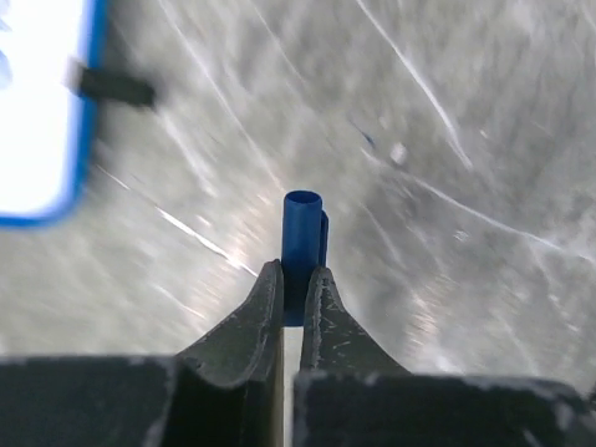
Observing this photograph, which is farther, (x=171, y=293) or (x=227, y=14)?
(x=171, y=293)

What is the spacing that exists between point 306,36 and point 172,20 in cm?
6.4

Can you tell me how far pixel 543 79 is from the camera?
20.3cm

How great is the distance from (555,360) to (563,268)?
0.043m

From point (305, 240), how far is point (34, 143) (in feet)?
0.465

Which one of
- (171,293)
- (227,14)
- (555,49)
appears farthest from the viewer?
(171,293)

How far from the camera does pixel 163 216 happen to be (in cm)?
24.0

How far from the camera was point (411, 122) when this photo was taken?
214mm

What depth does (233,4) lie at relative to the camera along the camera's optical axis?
0.223 meters

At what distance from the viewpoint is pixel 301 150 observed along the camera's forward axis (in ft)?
0.736

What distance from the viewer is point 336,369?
0.076 meters

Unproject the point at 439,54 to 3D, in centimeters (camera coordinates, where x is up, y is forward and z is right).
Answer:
(7.4, 20.9, 6.2)

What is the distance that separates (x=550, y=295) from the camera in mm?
212

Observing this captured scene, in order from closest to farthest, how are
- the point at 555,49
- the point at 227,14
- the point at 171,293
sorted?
the point at 555,49 → the point at 227,14 → the point at 171,293

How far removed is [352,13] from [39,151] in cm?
14.9

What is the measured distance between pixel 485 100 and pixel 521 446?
20.1 cm

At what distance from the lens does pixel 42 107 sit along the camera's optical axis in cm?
21.0

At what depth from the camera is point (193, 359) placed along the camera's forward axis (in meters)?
0.080

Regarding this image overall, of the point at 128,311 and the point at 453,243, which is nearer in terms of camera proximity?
the point at 453,243

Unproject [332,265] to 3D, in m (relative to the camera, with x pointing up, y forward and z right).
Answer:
(-0.020, 0.228, 0.017)

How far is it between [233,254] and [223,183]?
0.112 feet

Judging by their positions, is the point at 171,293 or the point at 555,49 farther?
the point at 171,293

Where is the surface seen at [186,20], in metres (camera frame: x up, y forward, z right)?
(0.094, 0.227, -0.052)
